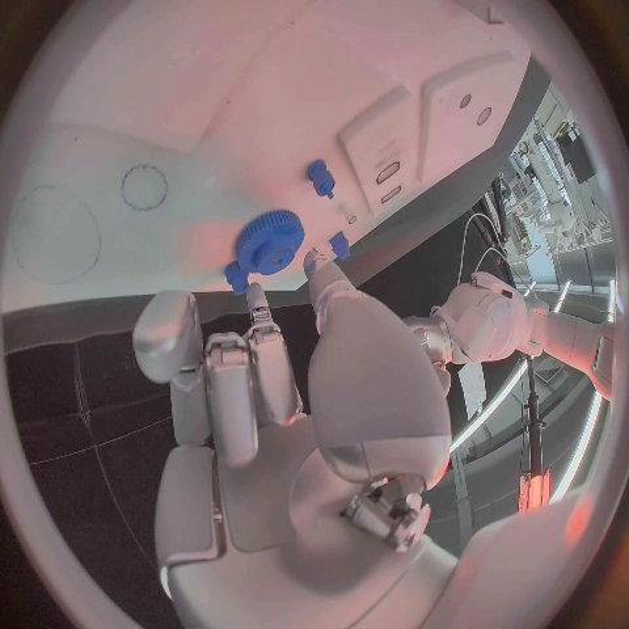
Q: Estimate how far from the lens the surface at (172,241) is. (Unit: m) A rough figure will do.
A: Approximately 0.09 meters.
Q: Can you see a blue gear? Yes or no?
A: Yes.
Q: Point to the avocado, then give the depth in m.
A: Not in this picture.
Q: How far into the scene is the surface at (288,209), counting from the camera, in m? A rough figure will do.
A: Approximately 0.13 meters.
